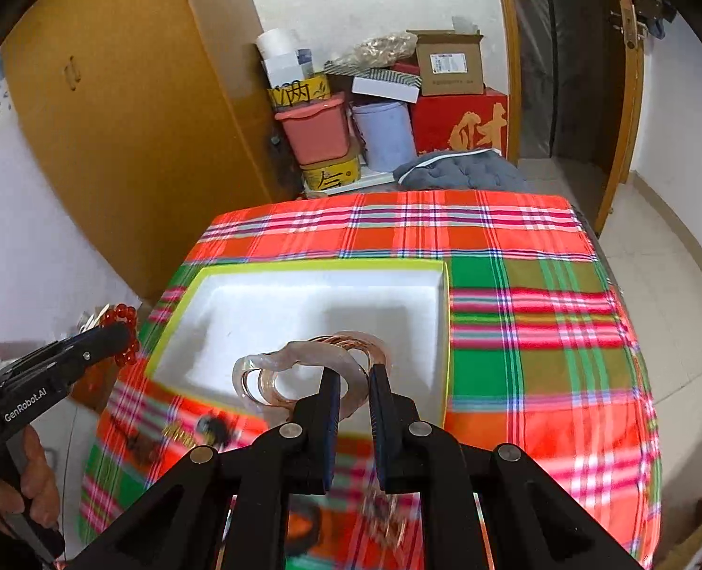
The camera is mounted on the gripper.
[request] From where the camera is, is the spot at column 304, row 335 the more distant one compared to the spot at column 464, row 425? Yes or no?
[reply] yes
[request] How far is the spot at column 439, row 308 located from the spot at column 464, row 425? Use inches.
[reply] approximately 4.2 inches
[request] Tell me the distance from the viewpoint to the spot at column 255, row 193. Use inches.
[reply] approximately 29.5 inches
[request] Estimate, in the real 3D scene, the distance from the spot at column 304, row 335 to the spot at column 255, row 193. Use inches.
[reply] approximately 24.1 inches
